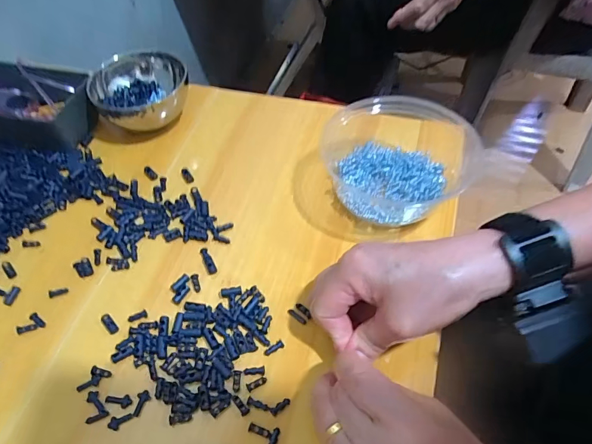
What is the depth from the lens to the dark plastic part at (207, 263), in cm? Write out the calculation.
Opposite edges: (201, 248), (214, 274)
True size across the view ≈ 2.7 cm
Size in pixels = sqrt((214 - 201)^2 + (274 - 248)^2) = 29 px
Focal length ≈ 410 px
Depth = focal length * true size / size in pixels = 410 * 2.7 / 29 = 38.2 cm
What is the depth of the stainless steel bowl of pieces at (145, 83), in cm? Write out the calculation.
Opposite edges: (86, 90), (187, 90)
True size across the view ≈ 11.8 cm
Size in pixels = 187 - 86 = 101 px
Depth = focal length * true size / size in pixels = 410 * 11.8 / 101 = 47.9 cm
